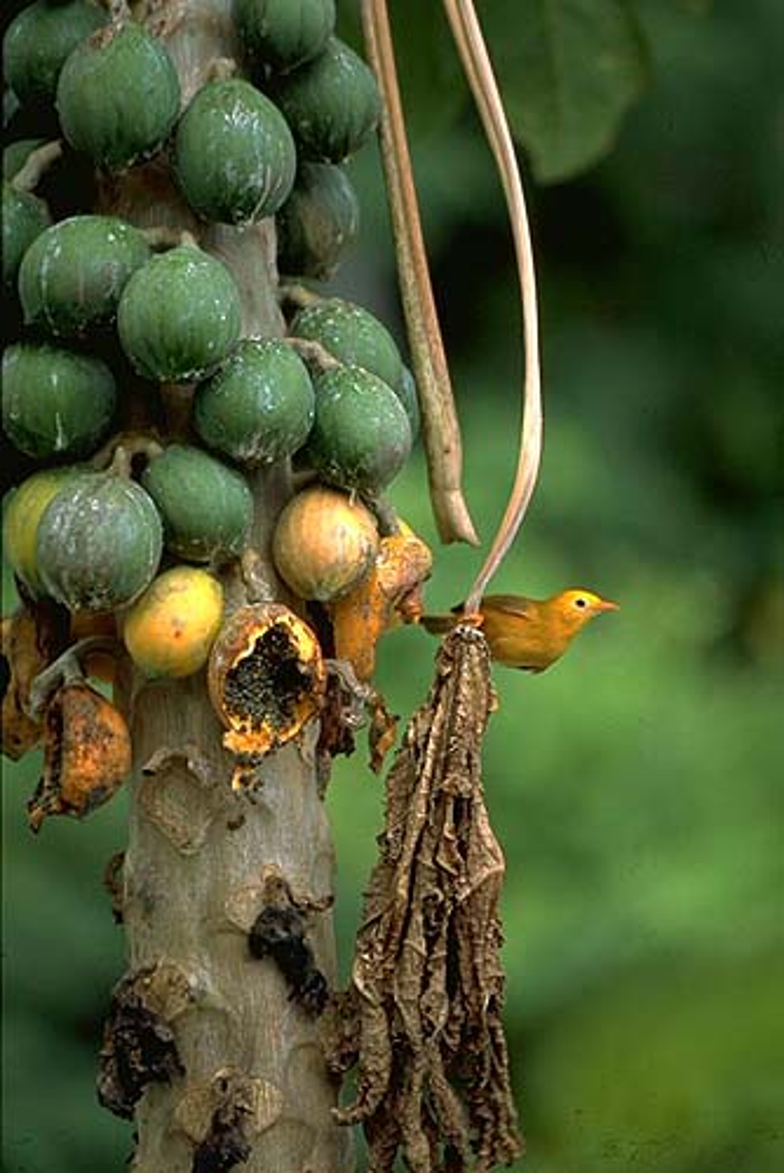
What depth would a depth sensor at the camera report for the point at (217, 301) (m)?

2.15 m

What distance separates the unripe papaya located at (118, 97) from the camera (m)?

2.16 m

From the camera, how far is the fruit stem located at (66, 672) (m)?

2.24 m

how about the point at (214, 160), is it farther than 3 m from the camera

No

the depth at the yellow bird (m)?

2.35 m

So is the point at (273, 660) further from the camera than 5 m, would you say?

No

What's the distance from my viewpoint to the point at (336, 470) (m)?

2.21 m

